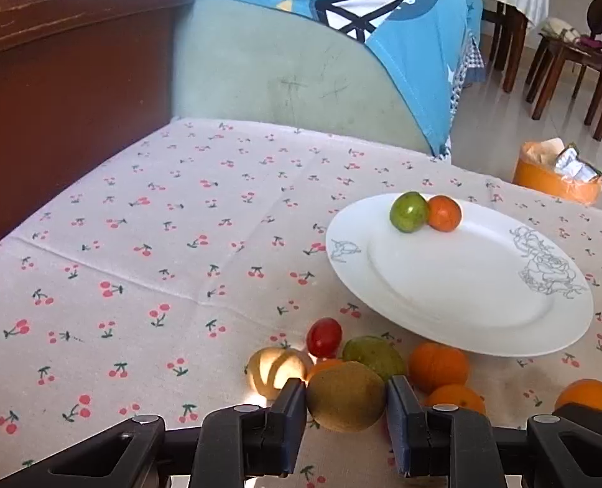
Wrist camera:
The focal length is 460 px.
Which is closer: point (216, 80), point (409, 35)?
Point (409, 35).
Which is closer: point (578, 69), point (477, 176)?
Point (477, 176).
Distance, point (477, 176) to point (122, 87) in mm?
Roughly 394 mm.
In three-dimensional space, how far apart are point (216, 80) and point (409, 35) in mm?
Roughly 229 mm.
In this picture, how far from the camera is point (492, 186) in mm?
Roughly 472 mm.
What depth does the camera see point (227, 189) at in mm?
Roughly 412 mm.
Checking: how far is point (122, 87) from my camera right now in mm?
Roughly 438 mm.
